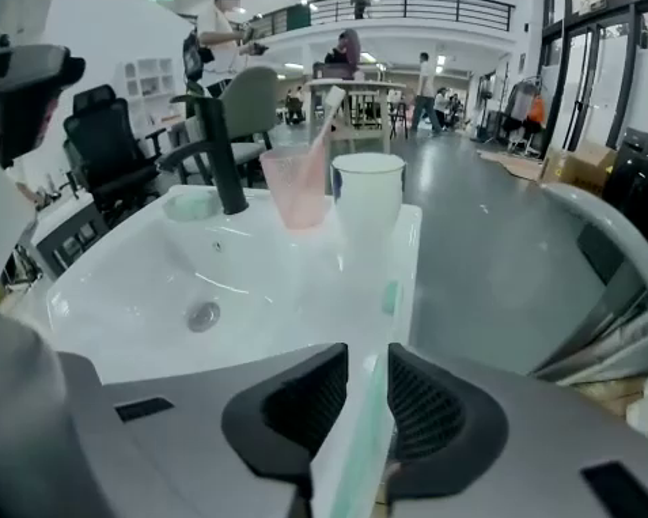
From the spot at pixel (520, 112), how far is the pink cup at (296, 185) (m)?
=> 4.856 metres
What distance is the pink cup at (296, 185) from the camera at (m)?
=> 0.252 metres
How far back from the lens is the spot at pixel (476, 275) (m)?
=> 0.801 metres
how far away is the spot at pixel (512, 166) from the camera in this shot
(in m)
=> 1.901 metres
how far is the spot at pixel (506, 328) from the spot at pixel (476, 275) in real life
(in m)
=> 0.292 metres
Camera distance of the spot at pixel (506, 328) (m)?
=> 0.589 metres
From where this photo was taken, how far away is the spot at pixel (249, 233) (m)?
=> 0.326 metres
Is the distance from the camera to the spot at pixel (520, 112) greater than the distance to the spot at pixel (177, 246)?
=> Yes
